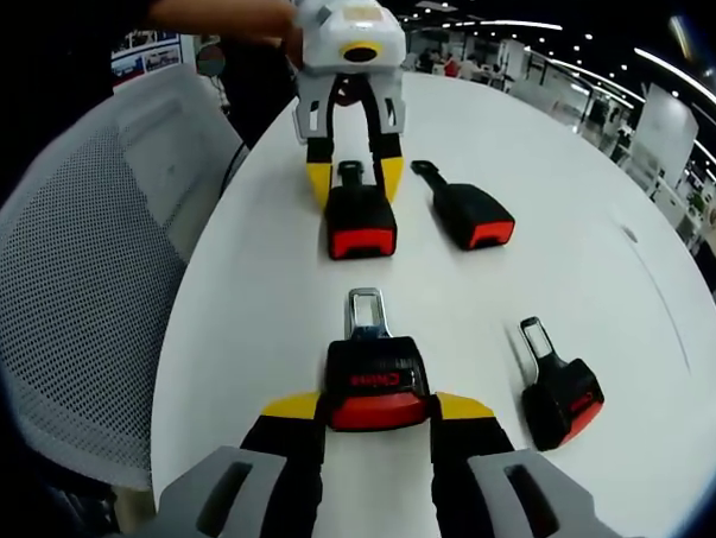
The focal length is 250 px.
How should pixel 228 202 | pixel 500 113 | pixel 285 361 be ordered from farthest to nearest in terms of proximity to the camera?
1. pixel 500 113
2. pixel 228 202
3. pixel 285 361

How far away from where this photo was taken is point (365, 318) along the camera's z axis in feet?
0.546

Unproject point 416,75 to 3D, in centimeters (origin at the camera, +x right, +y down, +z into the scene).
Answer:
(29.1, -102.1, 101.3)

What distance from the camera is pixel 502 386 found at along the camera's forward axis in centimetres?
13.3

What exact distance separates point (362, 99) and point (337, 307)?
189 millimetres

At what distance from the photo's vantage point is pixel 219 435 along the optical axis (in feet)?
0.375

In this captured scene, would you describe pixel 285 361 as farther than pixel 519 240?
No

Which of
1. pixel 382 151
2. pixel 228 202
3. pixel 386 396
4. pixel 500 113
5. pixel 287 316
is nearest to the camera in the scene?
pixel 386 396

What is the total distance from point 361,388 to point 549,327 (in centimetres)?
16.2

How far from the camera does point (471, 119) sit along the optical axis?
489 millimetres

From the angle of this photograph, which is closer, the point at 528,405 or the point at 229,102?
the point at 528,405

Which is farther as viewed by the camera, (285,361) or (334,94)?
(334,94)

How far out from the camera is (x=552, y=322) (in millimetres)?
160

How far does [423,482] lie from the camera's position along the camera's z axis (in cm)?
10.0

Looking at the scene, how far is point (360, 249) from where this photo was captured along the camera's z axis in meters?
0.192

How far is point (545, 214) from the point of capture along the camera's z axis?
0.252m

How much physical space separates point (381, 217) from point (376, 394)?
130 millimetres

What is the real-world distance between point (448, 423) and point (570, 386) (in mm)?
98

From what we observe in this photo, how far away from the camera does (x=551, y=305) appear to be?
0.170 meters

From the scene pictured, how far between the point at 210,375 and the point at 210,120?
1.144ft

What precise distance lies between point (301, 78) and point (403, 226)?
16.4 cm

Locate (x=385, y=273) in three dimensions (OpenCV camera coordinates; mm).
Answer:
(21, 4, 193)

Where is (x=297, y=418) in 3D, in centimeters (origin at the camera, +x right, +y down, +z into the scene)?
(-2.3, 5.4, 7.9)
